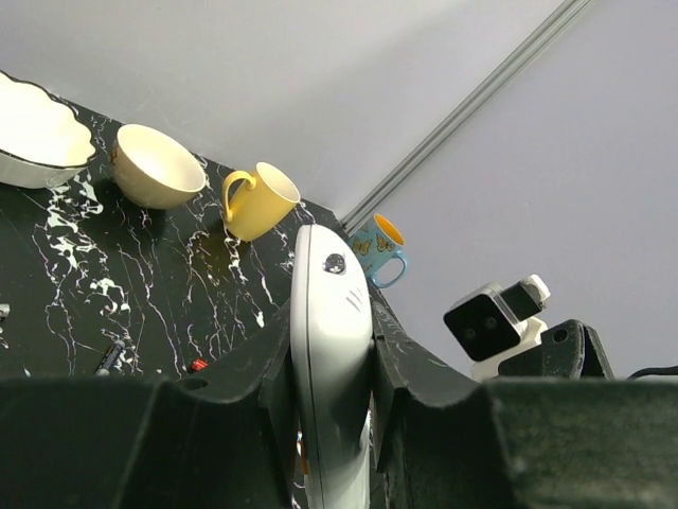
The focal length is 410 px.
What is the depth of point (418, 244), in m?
0.922
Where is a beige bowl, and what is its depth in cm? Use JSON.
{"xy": [157, 165], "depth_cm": 53.7}
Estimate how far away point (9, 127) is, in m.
0.417
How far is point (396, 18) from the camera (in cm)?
68.2
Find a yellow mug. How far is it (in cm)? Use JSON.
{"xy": [256, 200], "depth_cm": 58.3}
